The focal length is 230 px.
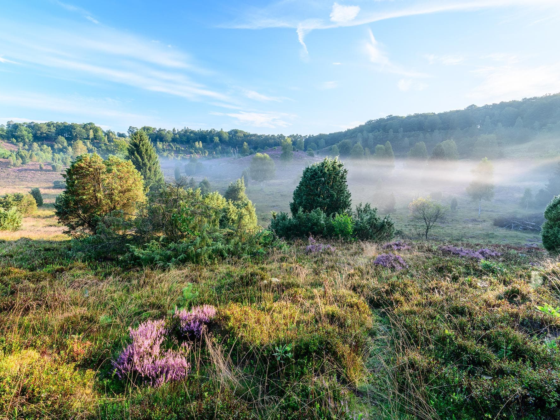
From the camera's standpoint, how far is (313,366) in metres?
2.61

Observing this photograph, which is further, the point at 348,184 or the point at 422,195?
the point at 348,184

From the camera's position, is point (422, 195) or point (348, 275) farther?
point (422, 195)

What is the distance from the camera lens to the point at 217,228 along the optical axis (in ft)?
26.4

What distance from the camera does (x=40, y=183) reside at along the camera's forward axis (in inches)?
2275

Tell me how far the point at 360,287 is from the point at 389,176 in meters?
68.6

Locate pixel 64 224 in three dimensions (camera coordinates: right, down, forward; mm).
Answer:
(-14030, 925, 14295)

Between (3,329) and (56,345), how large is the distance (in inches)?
42.3

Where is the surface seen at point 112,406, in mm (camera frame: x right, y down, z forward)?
(-1520, 1786, 2009)

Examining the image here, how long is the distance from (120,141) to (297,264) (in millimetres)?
78916

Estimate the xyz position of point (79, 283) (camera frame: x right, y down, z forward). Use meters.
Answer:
(-4.43, 1.62, 4.88)

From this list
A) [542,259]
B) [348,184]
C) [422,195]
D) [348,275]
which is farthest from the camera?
[348,184]

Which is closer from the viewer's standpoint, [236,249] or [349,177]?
[236,249]

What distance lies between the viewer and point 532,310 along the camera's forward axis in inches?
144

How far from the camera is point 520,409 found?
2097 millimetres

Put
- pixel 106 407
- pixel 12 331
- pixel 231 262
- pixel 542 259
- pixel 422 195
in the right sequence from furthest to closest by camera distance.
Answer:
pixel 422 195
pixel 542 259
pixel 231 262
pixel 12 331
pixel 106 407

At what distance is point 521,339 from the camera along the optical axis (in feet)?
9.33

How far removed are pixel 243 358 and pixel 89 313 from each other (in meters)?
2.63

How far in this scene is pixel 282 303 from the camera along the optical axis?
3883mm

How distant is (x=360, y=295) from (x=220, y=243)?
4.70 m

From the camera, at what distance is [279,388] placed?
240 cm

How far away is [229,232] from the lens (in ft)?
28.4

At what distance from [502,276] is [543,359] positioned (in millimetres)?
3594
